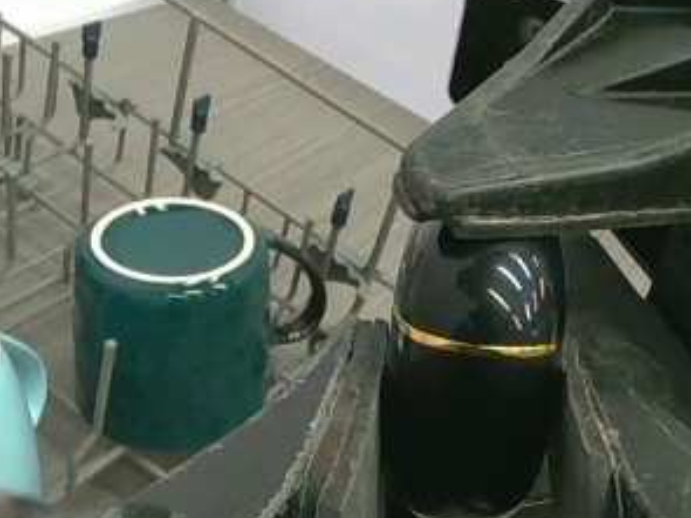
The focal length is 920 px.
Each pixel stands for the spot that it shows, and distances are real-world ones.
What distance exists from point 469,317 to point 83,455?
357 mm

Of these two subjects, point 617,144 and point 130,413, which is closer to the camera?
point 617,144

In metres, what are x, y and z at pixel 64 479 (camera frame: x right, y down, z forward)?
(-0.123, 0.098, 0.436)

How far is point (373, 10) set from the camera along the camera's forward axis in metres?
0.840

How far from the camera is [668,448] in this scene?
0.088 metres

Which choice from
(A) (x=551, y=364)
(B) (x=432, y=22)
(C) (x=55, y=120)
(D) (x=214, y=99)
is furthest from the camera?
(B) (x=432, y=22)

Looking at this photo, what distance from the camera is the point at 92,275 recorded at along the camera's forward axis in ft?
1.284

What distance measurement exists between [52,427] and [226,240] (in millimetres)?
130

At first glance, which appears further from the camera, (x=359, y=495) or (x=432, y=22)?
(x=432, y=22)

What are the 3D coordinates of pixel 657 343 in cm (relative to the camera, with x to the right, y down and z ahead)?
(6.4, 1.7, 18.2)

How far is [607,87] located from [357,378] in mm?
56

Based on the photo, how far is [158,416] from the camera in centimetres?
41.0

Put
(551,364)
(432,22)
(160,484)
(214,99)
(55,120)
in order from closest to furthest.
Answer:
(160,484), (551,364), (55,120), (214,99), (432,22)

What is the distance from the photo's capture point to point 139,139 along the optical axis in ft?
2.207

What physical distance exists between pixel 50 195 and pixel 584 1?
1.630ft

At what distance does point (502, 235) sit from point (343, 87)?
72.0 cm

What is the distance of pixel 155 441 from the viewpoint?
42.0 cm

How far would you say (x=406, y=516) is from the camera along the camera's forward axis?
0.417 ft

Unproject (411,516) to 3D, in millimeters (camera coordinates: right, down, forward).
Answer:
(9, 35, 127)

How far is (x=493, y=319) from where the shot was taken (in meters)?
0.114

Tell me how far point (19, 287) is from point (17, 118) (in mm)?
154

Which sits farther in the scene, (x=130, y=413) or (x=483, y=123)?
(x=130, y=413)

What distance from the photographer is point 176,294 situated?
38.2cm
